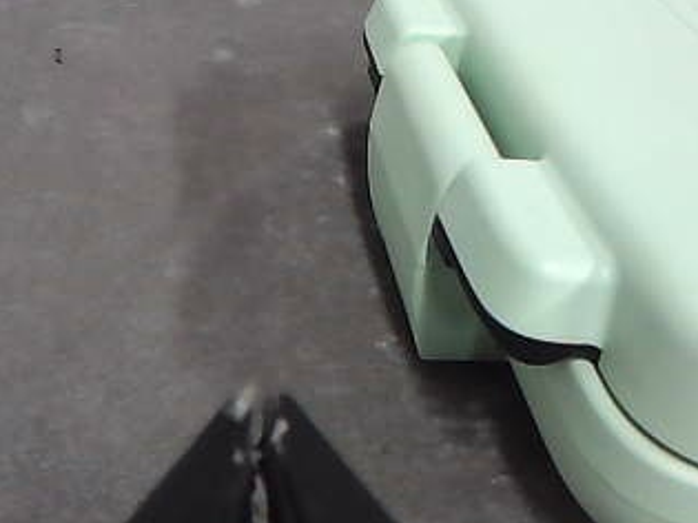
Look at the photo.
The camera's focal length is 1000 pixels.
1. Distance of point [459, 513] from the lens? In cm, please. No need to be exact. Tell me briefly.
Estimated at 27 centimetres.
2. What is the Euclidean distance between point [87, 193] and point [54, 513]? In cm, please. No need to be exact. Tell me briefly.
Close to 14 centimetres.
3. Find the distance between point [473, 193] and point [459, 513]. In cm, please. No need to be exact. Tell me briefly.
Around 8 centimetres.
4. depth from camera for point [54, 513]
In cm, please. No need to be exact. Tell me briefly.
Close to 25 centimetres.
